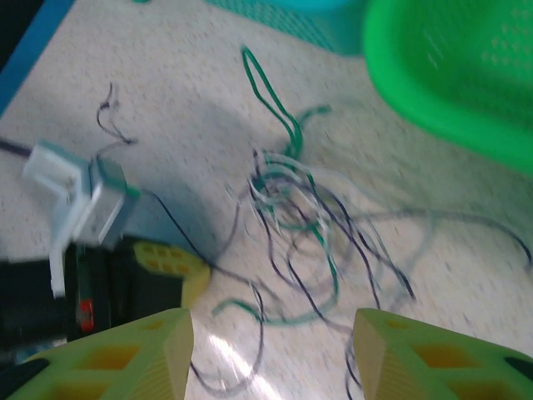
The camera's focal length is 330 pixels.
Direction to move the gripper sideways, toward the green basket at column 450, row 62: right.
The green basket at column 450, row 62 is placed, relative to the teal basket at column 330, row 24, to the right in this shot.
